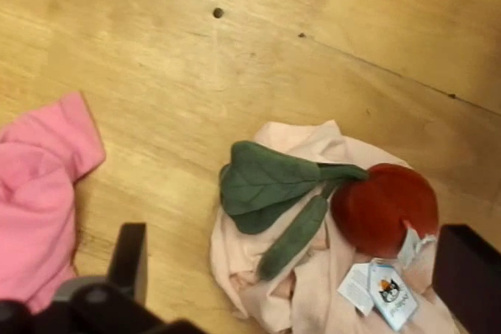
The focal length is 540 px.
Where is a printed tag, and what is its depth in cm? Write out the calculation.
Position in the image: (354, 285)
Opposite edges: (352, 266), (357, 308)
Apparent size = sqrt((357 - 352)^2 + (308 - 266)^2) = 42 px
Real size ≈ 3.1 cm
Distance from the camera = focal length * real size / apparent size = 540 * 3.1 / 42 = 39.9 cm
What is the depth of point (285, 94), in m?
0.481
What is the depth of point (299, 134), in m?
0.467
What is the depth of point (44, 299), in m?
0.446
